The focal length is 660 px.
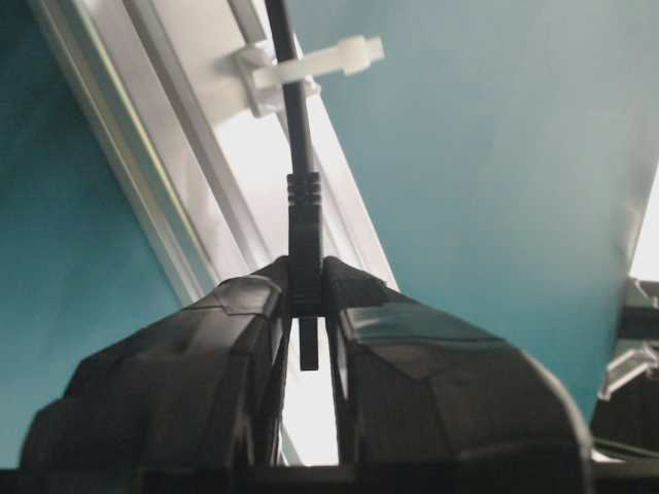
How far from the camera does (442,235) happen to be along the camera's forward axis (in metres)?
0.269

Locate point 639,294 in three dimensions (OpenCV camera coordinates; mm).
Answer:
(171, 28, 347)

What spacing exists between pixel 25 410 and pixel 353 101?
15.0 centimetres

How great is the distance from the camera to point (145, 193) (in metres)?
0.181

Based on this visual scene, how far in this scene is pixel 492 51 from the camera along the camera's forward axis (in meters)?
0.294

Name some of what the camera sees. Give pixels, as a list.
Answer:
- ring (310,67)

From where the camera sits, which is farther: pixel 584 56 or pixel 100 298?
pixel 584 56

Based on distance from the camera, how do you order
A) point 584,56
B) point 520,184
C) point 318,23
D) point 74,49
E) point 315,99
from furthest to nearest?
point 584,56 > point 520,184 > point 318,23 > point 315,99 > point 74,49

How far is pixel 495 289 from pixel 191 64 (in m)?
0.173

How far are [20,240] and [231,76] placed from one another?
71mm

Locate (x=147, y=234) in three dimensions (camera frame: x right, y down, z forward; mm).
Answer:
(-50, -3, 192)

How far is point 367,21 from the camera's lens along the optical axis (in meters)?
0.249

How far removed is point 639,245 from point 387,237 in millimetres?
194

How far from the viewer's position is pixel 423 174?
0.264m

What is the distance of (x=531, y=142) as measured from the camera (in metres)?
0.309

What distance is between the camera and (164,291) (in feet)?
0.643

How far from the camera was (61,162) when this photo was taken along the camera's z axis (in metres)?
0.179

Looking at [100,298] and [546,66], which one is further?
[546,66]
